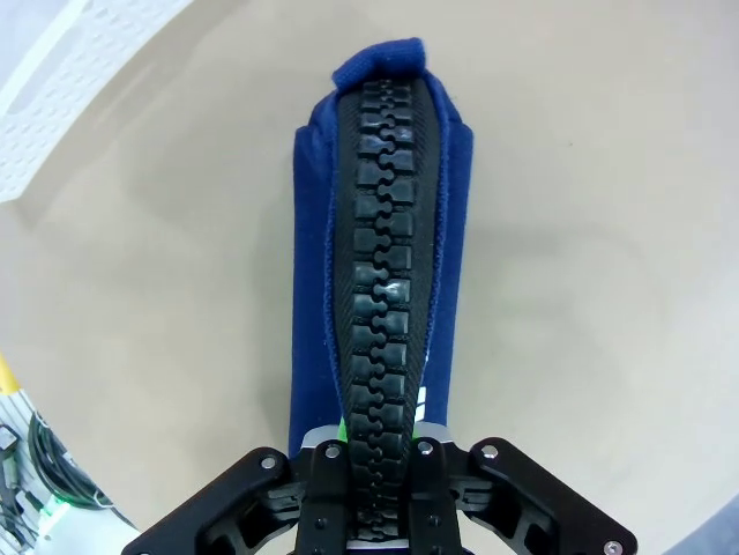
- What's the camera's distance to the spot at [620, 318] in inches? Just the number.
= 7.6
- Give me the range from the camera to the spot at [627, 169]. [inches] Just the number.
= 6.9
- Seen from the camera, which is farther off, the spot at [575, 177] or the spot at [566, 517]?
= spot at [575, 177]
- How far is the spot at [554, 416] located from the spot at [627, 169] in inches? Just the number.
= 5.4
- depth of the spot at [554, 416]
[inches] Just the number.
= 8.2
